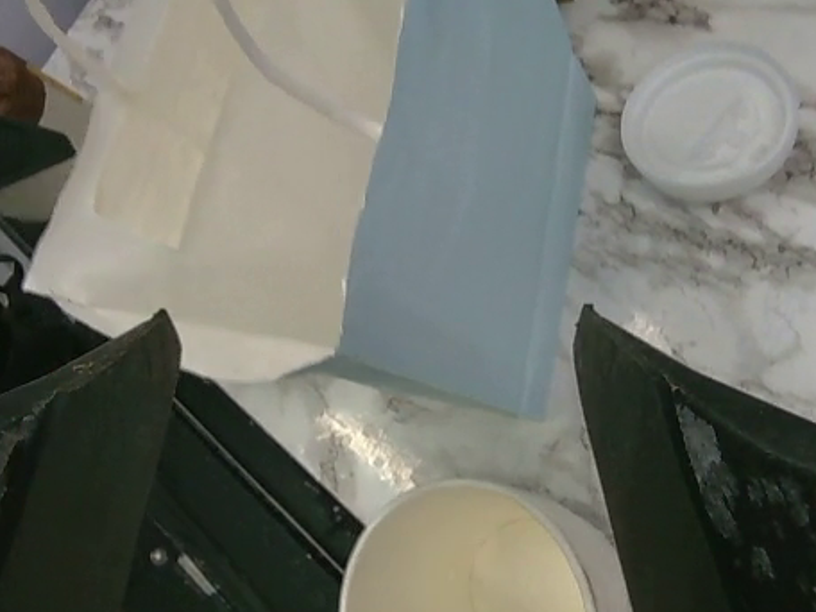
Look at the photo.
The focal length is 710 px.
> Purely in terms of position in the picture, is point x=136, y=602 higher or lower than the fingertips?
Point x=136, y=602 is lower in the picture.
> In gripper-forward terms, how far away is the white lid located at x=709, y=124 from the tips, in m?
About 0.226 m, forward only.
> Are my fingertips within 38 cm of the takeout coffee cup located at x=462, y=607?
yes
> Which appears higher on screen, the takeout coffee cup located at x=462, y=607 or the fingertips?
The fingertips are higher in the image.
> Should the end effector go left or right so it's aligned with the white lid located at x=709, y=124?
Should be right.
